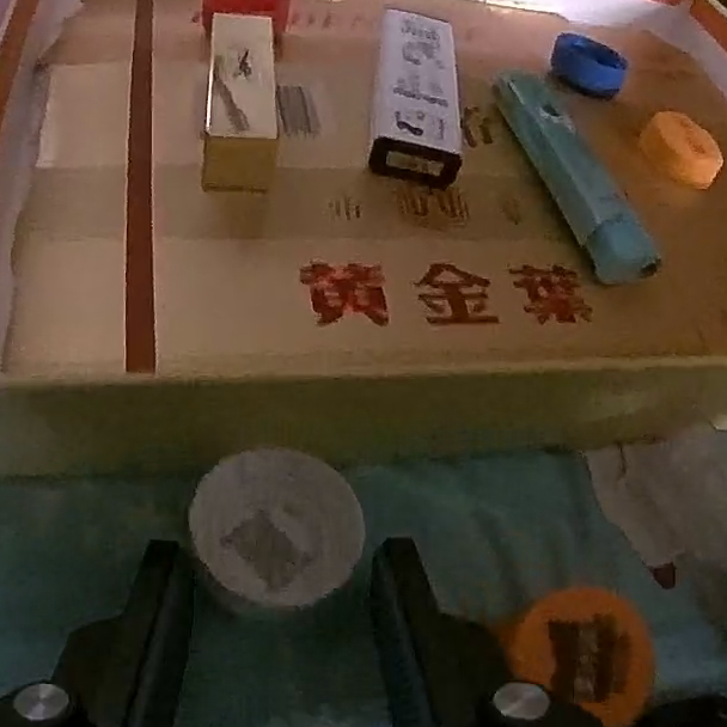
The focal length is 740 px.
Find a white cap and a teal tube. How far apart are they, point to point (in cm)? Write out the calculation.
White cap: pixel (279, 536), depth ≈ 12.4 cm
Teal tube: pixel (578, 177), depth ≈ 19.1 cm
Gap across the image ≈ 11.8 cm
Depth gap = 19.1 − 12.4 = 6.7 cm
Total distance = √(gap across the image² + depth gap²) = √(11.8² + 6.7²) = 13.6 cm
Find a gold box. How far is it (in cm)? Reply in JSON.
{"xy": [239, 117], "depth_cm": 17.3}
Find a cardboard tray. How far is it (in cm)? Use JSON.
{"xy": [416, 410], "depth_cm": 12.9}
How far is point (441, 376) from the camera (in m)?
0.121
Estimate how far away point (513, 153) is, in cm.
21.1
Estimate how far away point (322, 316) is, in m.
0.165
